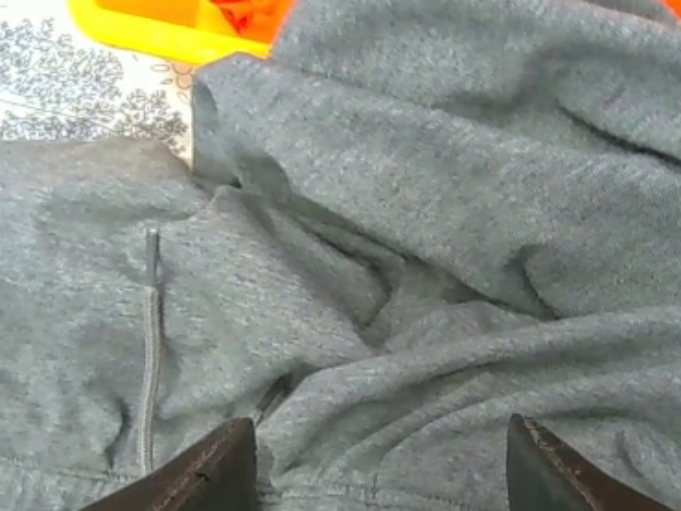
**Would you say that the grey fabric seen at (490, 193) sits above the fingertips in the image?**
yes

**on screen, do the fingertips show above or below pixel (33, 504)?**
above

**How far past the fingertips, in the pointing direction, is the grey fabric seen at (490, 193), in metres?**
0.078

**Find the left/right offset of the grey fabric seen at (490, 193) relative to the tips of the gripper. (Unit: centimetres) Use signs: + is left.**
-3.0

